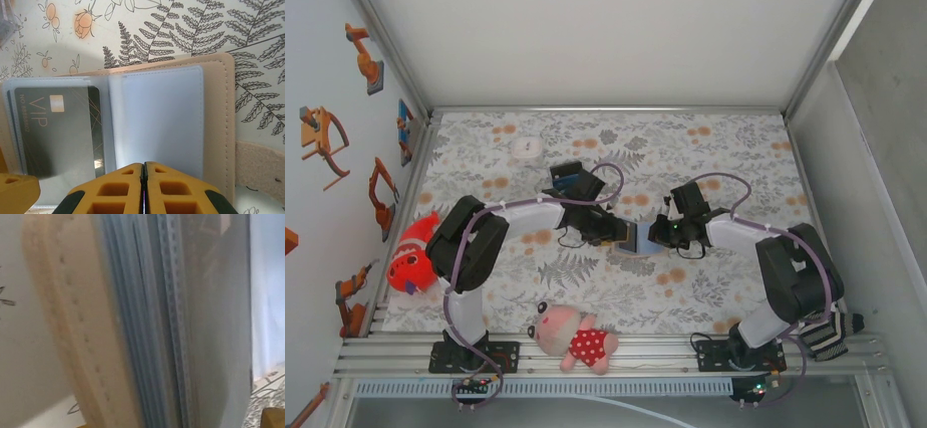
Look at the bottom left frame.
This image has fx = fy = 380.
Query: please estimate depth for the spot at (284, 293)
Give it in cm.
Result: Roughly 14.0 centimeters from the viewpoint.
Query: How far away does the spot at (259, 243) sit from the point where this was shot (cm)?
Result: It's roughly 12.6 centimeters from the lens.
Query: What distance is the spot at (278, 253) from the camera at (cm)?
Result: The camera is 13.1 centimeters from the spot at (278, 253).
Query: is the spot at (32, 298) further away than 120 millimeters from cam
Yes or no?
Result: no
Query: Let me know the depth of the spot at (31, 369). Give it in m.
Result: Roughly 0.098 meters from the viewpoint.
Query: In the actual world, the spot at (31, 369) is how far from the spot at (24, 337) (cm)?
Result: ~0.9 centimeters
